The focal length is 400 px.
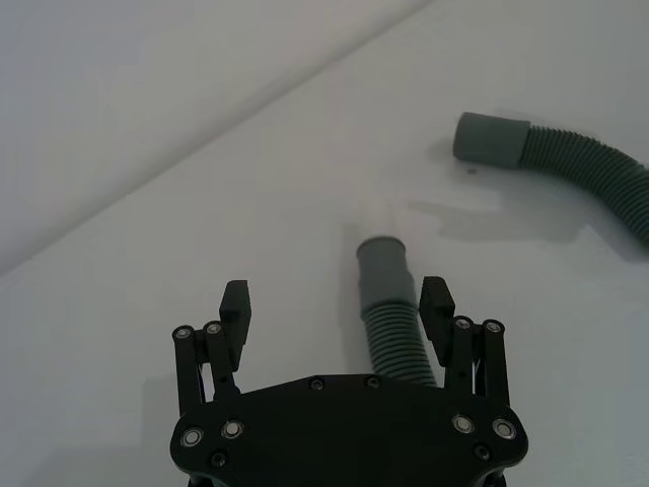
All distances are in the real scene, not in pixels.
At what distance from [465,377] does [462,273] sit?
88mm

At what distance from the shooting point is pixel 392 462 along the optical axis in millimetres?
84

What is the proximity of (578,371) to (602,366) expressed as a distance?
0.037ft

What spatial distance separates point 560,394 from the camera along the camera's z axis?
0.159 m

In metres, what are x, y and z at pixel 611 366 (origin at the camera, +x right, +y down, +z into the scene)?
(0.121, 0.051, 0.166)

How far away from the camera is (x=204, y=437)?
0.088 metres

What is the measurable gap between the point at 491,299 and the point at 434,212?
59mm

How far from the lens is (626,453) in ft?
0.478

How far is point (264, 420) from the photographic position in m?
0.092

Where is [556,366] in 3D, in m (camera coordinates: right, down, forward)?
(0.098, 0.051, 0.166)

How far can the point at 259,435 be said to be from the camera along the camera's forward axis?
89 millimetres

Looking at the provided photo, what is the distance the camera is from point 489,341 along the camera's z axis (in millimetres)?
125

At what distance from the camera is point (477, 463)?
0.084m

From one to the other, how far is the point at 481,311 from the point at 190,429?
137 millimetres

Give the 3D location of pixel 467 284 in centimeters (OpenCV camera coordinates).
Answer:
(6.9, 1.9, 19.1)

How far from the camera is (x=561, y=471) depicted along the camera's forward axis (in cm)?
14.2

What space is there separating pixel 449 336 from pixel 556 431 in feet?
0.213

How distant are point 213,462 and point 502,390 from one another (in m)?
0.079
